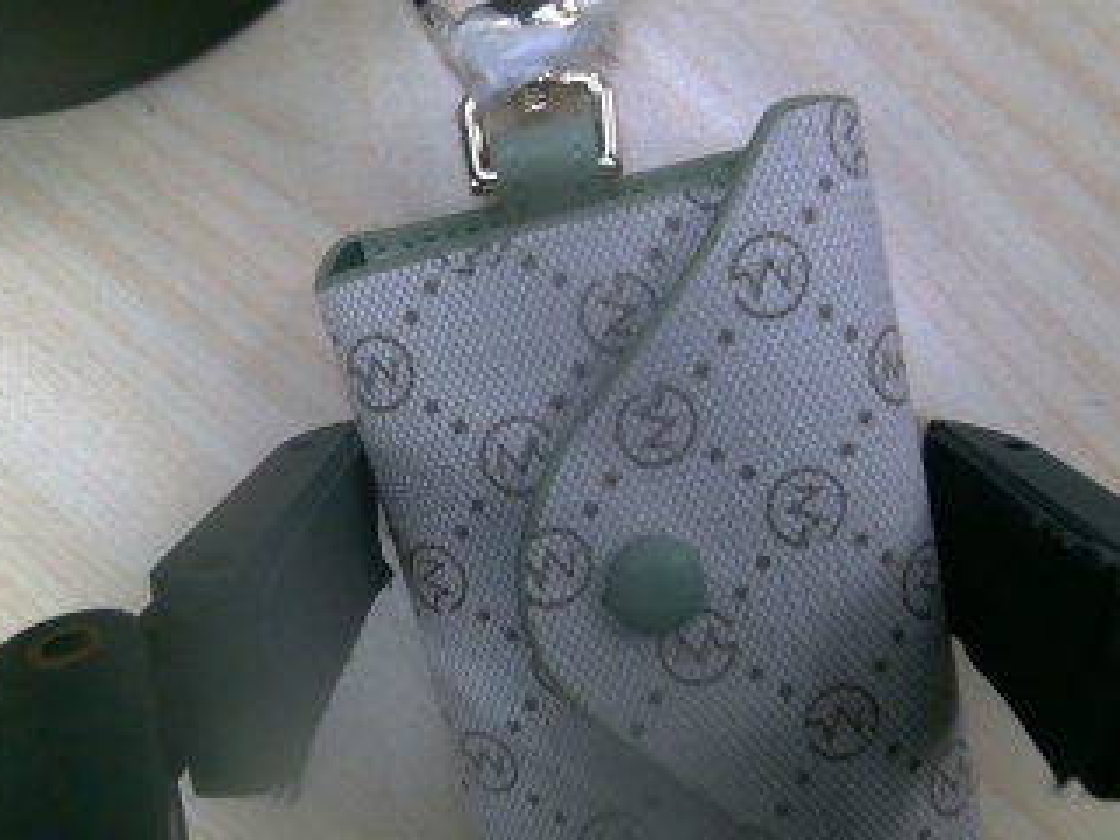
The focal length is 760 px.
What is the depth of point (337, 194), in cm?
10.0
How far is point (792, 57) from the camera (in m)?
0.10
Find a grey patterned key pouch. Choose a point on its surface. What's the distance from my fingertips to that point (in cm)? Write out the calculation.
Where the fingertips would meet: at (636, 463), depth ≈ 11.2 cm
Grey patterned key pouch: at (621, 358), depth ≈ 7.7 cm
Ahead = object depth − fingertip depth = 7.7 − 11.2 = -3.5 cm
Right of the fingertips ≈ -0.4 cm
Down from the fingertips ≈ -1.3 cm
Straight-line distance = √(ahead² + right² + down²) = √((-3.5)² + (-0.4)² + (-1.3)²) = 3.8 cm
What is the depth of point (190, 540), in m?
0.07
